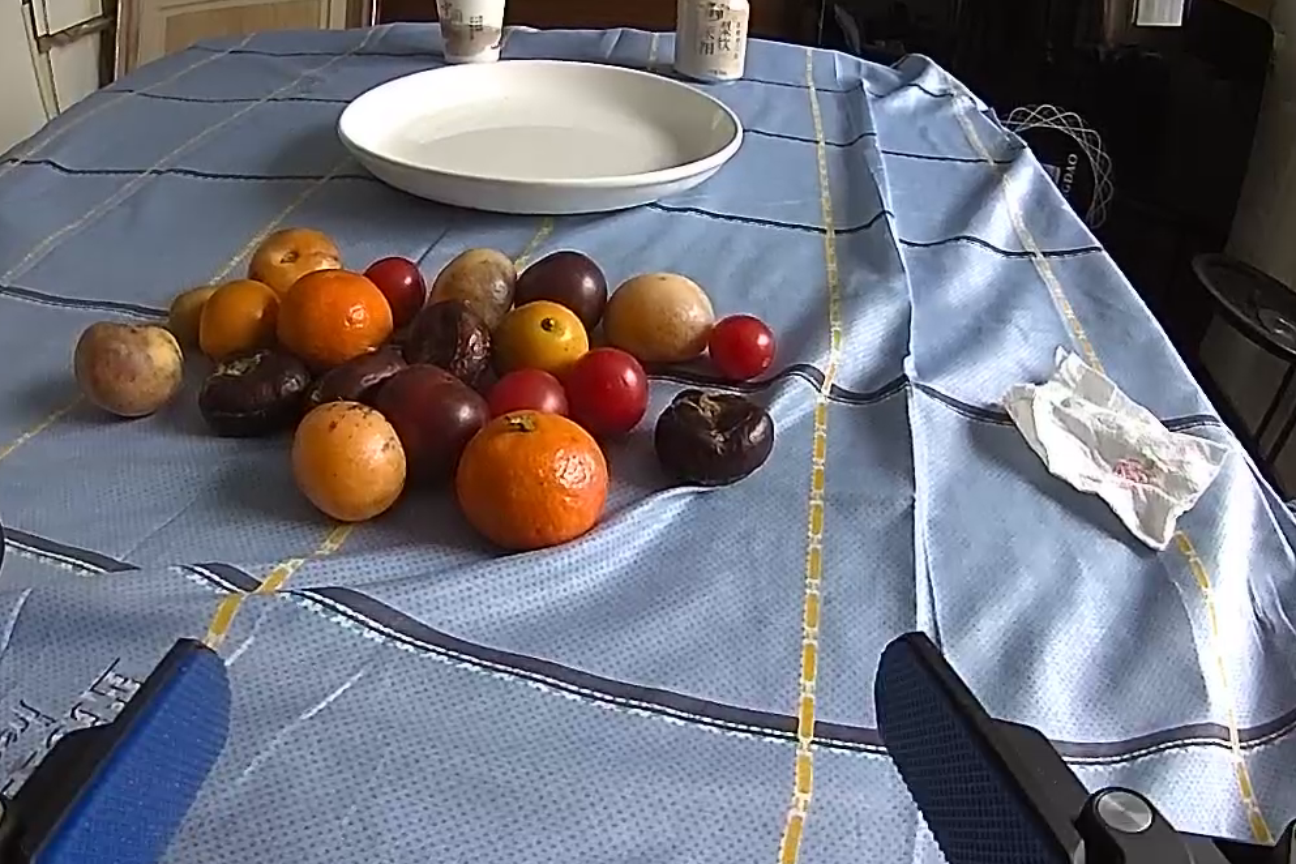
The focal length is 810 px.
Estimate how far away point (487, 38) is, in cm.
70.6
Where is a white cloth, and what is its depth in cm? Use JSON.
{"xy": [1091, 437], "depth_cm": 29.3}
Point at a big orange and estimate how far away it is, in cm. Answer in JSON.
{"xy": [534, 478], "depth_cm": 23.9}
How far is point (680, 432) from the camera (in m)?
0.275
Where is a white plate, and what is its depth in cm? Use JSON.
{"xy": [540, 137], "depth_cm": 53.8}
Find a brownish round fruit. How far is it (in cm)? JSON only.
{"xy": [345, 449], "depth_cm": 24.3}
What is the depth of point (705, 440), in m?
0.271
